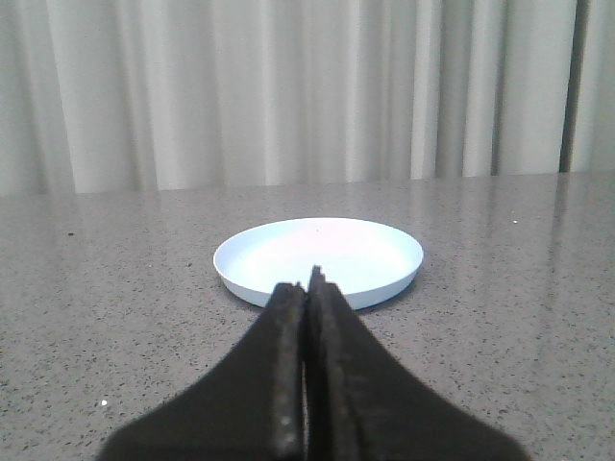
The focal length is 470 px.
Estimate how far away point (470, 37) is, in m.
0.734
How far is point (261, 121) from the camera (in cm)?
74.6
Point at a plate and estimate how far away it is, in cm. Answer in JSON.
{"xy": [372, 259], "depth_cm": 45.2}
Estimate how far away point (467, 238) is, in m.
0.501
